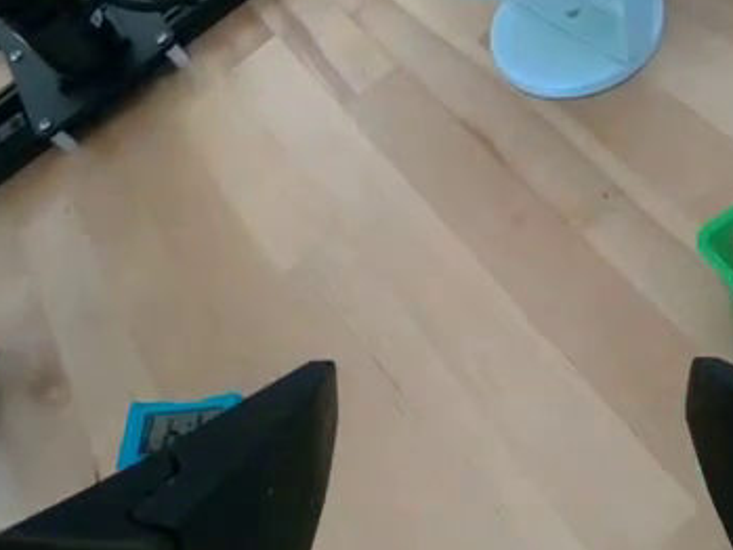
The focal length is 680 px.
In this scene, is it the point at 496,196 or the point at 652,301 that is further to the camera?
the point at 496,196

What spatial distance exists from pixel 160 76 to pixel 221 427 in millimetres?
516

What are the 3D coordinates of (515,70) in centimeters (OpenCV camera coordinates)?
(8.9, -12.2, 39.8)

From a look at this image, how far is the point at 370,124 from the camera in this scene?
0.437 m

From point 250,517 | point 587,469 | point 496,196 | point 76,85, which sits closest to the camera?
point 250,517

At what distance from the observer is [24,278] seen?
502mm

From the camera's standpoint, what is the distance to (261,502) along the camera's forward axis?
78mm

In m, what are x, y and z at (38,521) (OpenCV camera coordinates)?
(-0.029, 0.022, 0.065)

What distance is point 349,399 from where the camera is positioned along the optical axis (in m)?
0.354

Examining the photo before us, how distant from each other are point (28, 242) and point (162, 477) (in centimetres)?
49.9

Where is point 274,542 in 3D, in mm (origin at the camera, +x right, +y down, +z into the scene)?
(-11, 31, 82)

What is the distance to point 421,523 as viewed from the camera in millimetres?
309

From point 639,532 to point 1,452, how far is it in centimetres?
36.7

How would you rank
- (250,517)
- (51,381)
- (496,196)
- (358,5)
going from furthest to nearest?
(358,5) → (51,381) → (496,196) → (250,517)

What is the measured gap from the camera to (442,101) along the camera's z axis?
16.61 inches

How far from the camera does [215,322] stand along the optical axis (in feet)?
1.359

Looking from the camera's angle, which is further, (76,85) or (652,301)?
(76,85)

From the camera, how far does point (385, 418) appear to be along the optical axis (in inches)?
13.40

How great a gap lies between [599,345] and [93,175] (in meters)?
0.388

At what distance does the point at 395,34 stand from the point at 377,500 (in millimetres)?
306

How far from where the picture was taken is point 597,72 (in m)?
0.373

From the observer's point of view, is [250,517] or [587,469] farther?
[587,469]

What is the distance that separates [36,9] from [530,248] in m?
0.374
